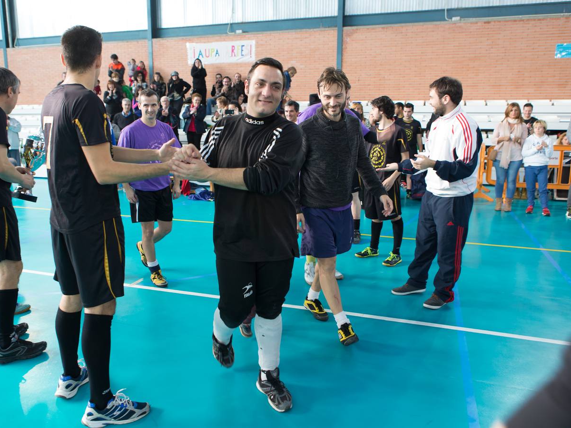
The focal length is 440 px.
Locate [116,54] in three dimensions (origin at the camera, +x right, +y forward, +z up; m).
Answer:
(-6.46, 16.41, 6.09)

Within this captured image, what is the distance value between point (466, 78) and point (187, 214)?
10738 millimetres

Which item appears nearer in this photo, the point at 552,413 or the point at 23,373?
the point at 552,413

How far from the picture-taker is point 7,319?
318 cm

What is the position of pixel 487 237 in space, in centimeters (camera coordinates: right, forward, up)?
(322, 703, -38)

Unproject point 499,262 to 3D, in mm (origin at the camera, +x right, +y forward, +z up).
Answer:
(2774, 5731, -634)

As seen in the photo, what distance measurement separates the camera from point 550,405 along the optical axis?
0.69 m

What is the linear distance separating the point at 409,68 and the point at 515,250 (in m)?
10.2

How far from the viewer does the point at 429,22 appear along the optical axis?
14.3 m

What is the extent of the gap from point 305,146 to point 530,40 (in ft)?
43.8

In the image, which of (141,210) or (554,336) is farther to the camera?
(141,210)

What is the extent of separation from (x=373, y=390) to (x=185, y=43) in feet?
53.6

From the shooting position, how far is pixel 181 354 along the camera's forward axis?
10.9ft

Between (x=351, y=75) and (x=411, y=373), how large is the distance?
44.9ft

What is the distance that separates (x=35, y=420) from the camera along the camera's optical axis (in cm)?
257

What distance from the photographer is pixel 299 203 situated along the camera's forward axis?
3604mm

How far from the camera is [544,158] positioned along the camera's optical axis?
8.98 meters

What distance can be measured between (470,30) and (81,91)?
47.8 ft

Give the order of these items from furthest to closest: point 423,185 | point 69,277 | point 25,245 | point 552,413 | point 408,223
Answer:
point 423,185, point 408,223, point 25,245, point 69,277, point 552,413

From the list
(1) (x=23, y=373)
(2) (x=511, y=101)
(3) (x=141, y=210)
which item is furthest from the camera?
(2) (x=511, y=101)

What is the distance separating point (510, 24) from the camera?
44.7 ft

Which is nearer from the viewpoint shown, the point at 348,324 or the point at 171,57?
the point at 348,324

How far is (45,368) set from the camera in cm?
313
